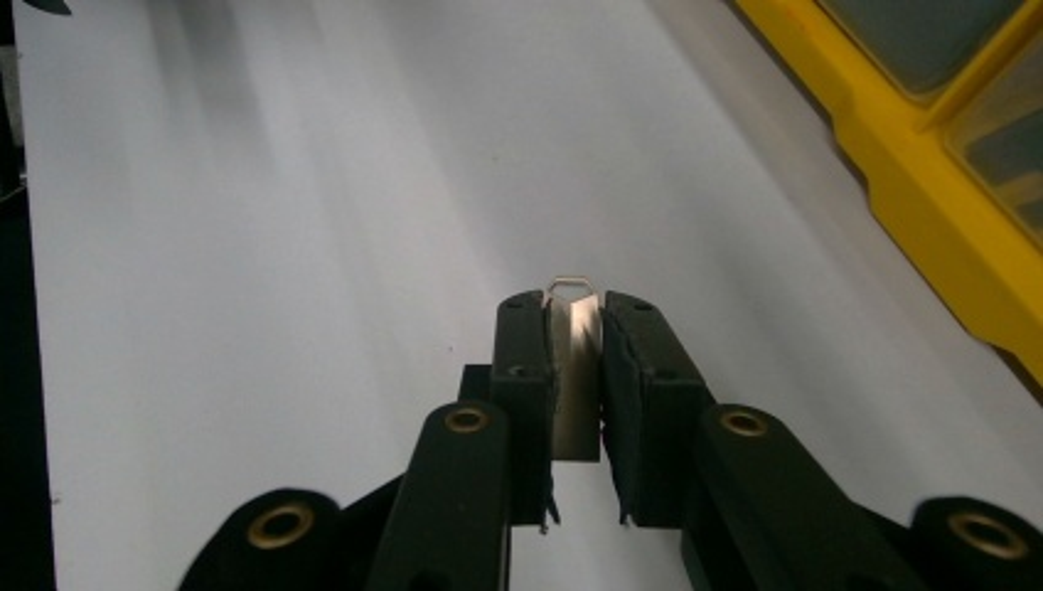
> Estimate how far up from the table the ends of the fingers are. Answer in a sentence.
I'd estimate 5.8 centimeters.
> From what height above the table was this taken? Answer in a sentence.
It's 16.5 centimeters up.
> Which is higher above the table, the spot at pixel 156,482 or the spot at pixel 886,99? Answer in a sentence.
It's the spot at pixel 886,99.
